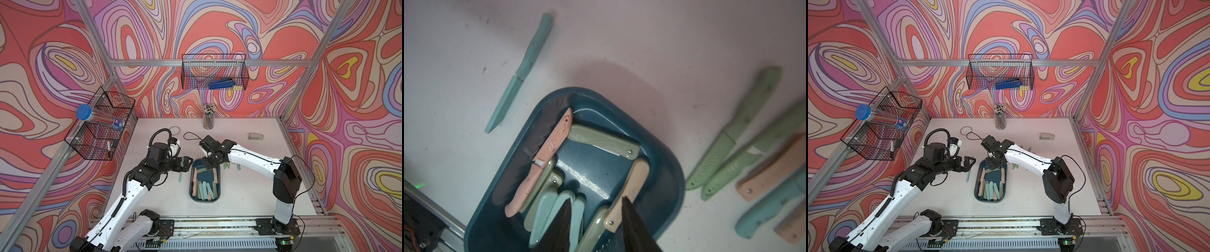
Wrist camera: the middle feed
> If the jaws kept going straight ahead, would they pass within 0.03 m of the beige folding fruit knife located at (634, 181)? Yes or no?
No
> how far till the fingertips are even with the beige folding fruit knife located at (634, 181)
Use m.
0.073 m
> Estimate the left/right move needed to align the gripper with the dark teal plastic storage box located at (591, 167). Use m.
0.013 m to the left
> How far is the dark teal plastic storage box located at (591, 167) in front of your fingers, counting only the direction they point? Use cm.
9.6 cm
